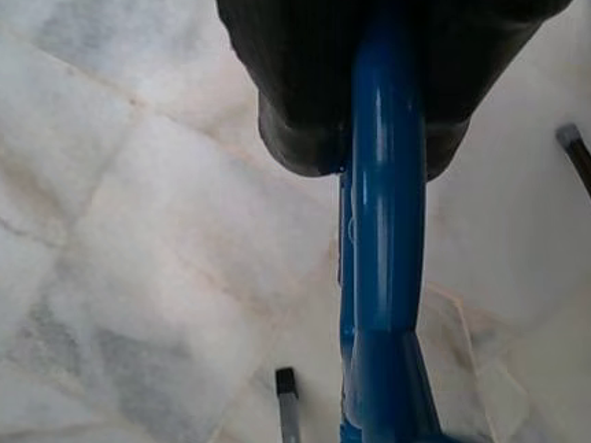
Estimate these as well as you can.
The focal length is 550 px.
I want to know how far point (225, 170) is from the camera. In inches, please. 25.6
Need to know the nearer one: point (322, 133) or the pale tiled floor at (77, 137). point (322, 133)
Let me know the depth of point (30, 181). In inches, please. 26.2
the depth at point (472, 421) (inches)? 26.3
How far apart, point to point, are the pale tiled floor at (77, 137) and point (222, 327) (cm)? 28.0
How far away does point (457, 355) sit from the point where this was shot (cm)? 65.6
